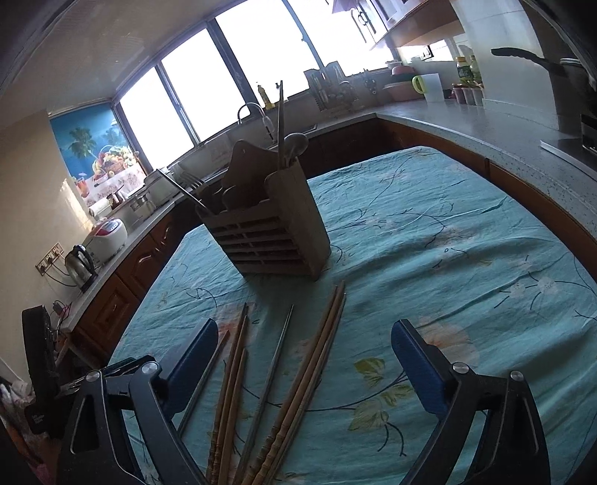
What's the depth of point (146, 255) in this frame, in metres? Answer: 1.109 metres.
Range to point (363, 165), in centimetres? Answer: 52.0 centimetres.
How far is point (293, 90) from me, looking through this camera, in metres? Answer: 1.523 metres.
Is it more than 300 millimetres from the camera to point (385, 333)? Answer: Nope.
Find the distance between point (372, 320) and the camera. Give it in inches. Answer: 8.1 inches.
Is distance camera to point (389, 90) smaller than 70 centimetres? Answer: Nope.
